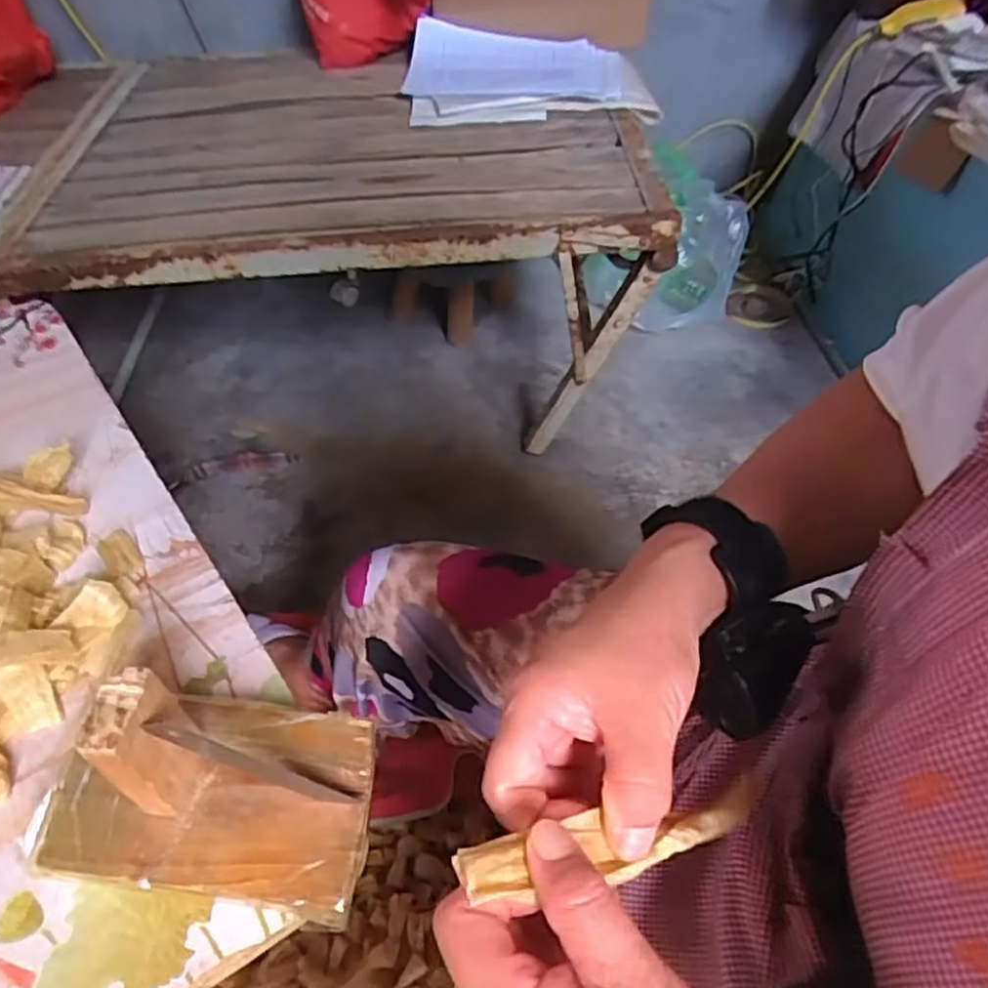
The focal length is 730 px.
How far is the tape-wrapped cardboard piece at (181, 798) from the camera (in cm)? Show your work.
Opposite edges: (50, 789), (367, 854)
Physical span ≈ 13.9 cm
Span in the image = √((367 - 50)² + (854 - 789)²) = 324 px
Depth = focal length × physical span / span in the image = 730 × 13.9 / 324 = 31.3 cm
